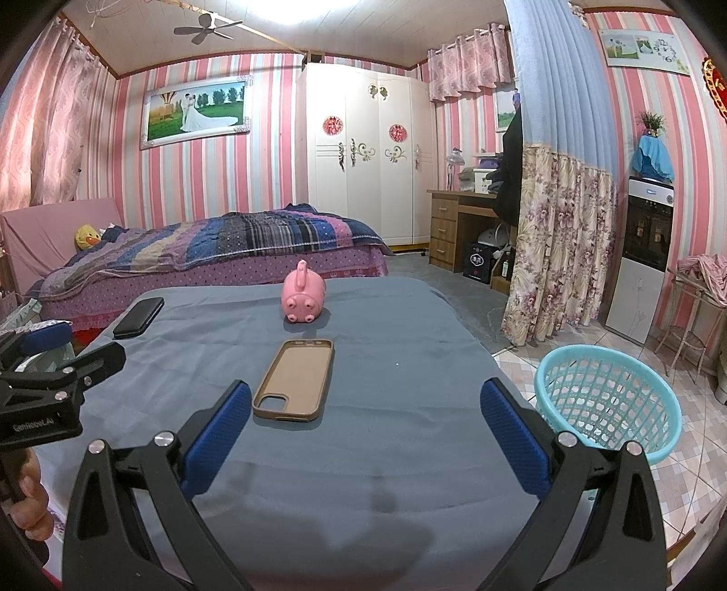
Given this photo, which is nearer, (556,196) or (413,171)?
(556,196)

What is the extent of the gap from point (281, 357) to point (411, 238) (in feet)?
9.895

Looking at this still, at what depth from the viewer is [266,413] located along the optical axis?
0.261m

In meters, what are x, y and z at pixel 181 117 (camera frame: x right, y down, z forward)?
(-2.067, -2.036, 2.152)

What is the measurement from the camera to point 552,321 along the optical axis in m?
1.203

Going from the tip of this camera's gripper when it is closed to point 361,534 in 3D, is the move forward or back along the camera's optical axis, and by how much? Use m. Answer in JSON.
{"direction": "forward", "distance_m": 0.021}

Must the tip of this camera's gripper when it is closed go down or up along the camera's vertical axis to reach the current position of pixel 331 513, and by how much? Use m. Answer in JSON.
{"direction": "down", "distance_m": 0.129}

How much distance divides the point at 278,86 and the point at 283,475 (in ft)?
11.900

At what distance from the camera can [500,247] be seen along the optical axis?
6.889ft

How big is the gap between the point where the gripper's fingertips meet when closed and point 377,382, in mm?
203

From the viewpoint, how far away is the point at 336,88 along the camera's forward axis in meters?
2.304

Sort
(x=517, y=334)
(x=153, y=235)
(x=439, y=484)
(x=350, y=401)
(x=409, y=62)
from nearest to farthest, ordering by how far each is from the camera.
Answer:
(x=439, y=484) → (x=350, y=401) → (x=517, y=334) → (x=153, y=235) → (x=409, y=62)

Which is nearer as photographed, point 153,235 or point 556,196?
point 556,196

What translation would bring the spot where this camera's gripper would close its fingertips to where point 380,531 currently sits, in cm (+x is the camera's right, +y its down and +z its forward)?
(1.1, 13.5, 2.4)

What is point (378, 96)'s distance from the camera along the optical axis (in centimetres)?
249.0

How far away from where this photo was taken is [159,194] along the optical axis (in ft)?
7.783

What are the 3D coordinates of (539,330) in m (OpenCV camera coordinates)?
(0.879, 0.162, 1.201)

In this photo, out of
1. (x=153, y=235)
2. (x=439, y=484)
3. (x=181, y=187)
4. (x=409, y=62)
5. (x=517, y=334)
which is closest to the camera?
(x=439, y=484)

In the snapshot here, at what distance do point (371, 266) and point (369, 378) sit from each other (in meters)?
1.188

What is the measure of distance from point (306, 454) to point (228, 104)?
11.481 ft

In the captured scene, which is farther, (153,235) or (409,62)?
(409,62)

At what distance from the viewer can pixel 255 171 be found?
2.800 metres

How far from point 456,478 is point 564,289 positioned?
4.453 feet

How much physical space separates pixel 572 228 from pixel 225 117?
11.048 ft

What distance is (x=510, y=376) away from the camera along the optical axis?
1052 mm

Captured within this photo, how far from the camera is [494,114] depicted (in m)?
2.128

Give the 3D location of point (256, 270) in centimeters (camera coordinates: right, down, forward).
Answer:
(-51.3, -13.2, 125.7)
